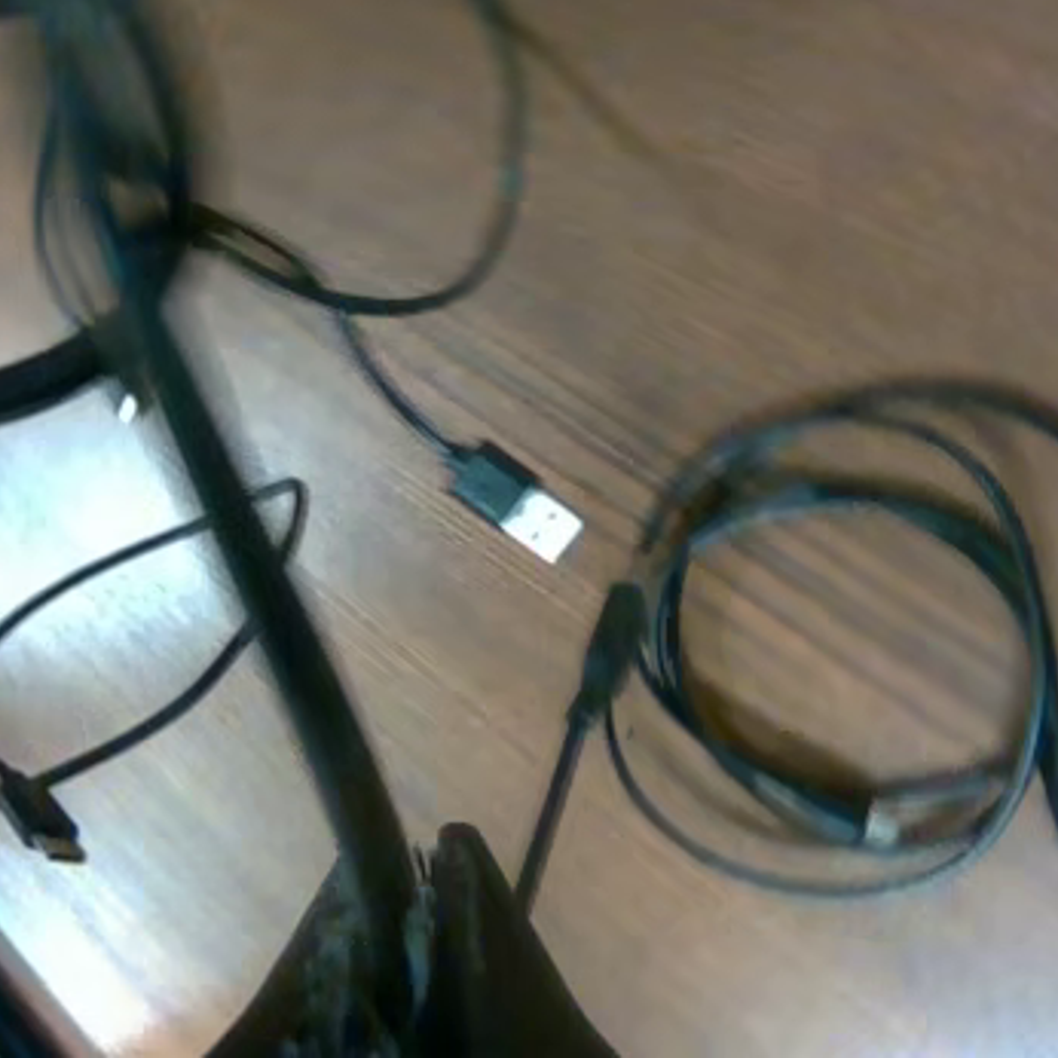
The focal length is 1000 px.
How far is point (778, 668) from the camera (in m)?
0.26
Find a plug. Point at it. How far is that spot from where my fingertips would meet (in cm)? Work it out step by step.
Where the fingertips would meet: at (427, 871), depth ≈ 9.5 cm
Plug: at (493, 481), depth ≈ 30.0 cm
Ahead = object depth - fingertip depth = 30.0 - 9.5 = 20.5 cm
Right of the fingertips ≈ 2.0 cm
Down from the fingertips ≈ -4.2 cm
Total distance = √(ahead² + right² + down²) = √(20.5² + 2.0² + (-4.2)²) = 21.0 cm
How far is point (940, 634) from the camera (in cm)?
23.7
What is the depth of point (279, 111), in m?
0.34
